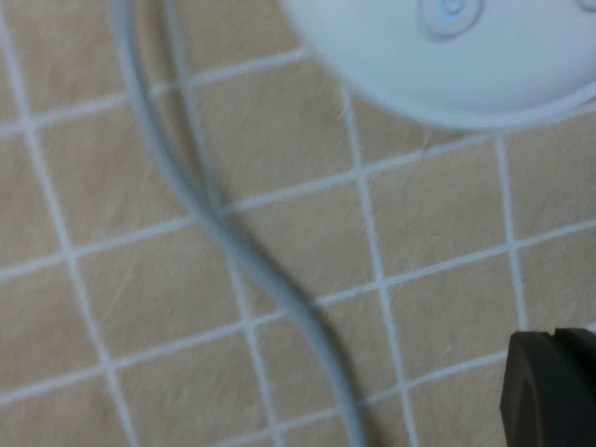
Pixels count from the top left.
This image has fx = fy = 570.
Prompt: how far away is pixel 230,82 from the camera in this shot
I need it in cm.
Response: 19.3 cm

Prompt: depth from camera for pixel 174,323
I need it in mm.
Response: 209 mm

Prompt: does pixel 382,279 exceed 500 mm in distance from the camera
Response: no

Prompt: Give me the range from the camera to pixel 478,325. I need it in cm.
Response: 22.2 cm

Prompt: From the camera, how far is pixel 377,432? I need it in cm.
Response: 23.0 cm

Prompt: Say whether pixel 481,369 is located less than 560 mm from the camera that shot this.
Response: yes

